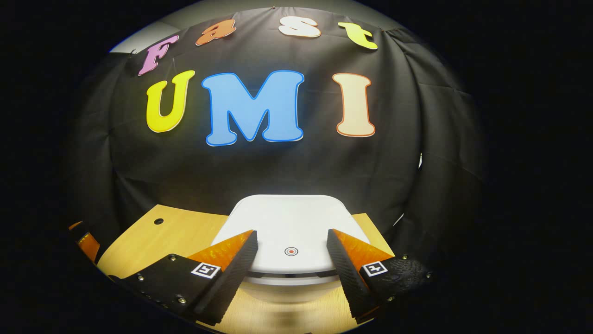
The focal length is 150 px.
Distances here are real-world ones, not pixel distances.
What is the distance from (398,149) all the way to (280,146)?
0.494 meters

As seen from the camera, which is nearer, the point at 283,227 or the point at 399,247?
the point at 283,227

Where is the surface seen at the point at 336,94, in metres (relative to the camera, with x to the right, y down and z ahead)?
(0.155, -0.299, 0.430)

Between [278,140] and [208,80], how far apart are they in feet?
1.226

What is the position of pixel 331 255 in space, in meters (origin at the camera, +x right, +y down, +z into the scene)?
(0.041, 0.097, 0.122)

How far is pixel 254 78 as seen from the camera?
15.47 inches

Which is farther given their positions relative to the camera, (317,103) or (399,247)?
(399,247)

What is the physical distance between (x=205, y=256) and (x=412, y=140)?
776 millimetres

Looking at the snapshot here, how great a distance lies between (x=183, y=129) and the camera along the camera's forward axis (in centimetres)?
42.3

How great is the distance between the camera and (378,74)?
1.295 ft

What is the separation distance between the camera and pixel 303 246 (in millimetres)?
154

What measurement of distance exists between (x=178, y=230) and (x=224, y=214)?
0.237m

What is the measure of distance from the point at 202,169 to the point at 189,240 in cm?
31.5

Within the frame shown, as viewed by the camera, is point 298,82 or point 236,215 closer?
point 236,215

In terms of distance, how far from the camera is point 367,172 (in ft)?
1.770

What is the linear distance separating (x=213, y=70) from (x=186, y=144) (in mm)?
334

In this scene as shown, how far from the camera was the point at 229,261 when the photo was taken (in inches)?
3.30

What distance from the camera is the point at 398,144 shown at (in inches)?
19.65

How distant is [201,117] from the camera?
41.9 cm

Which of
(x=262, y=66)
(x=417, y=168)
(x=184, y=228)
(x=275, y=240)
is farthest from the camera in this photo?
(x=417, y=168)

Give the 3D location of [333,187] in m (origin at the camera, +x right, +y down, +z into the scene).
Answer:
(0.163, 0.072, 0.552)

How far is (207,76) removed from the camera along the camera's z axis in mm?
365

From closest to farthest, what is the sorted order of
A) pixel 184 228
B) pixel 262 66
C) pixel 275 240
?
pixel 275 240 → pixel 262 66 → pixel 184 228
